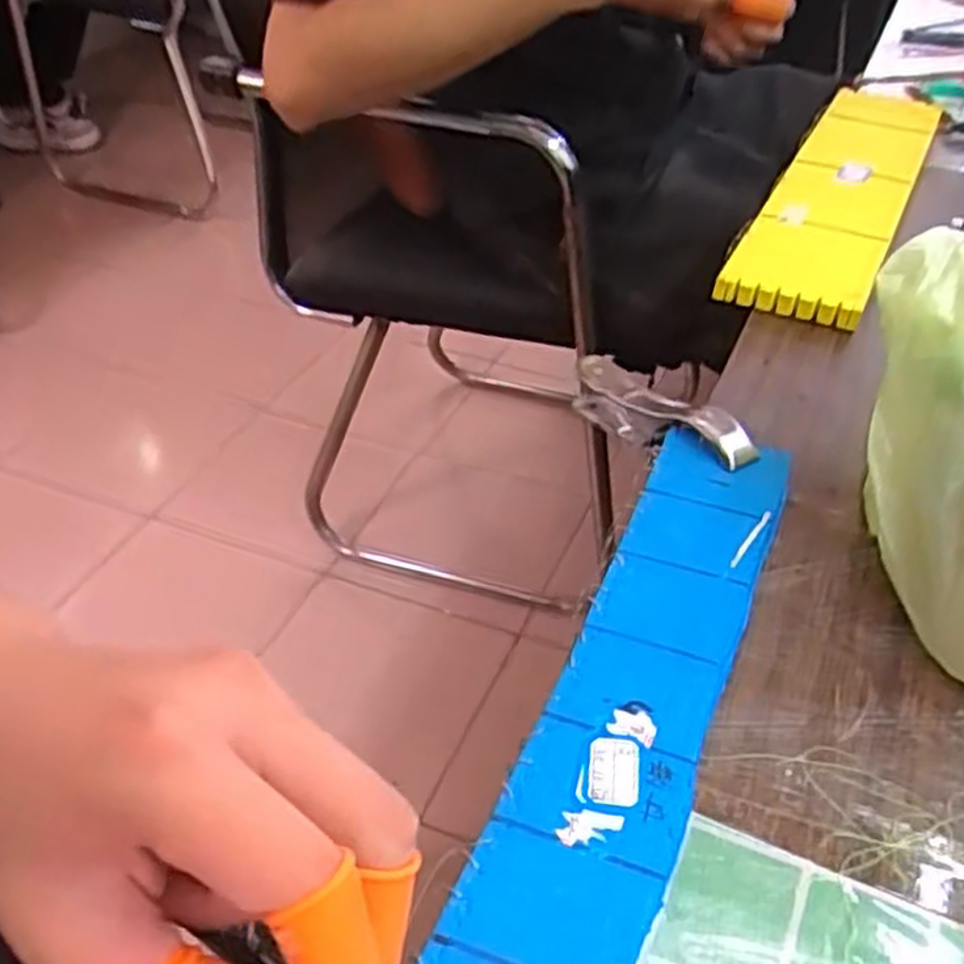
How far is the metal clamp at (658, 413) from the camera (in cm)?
43.5
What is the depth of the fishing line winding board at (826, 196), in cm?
62.1
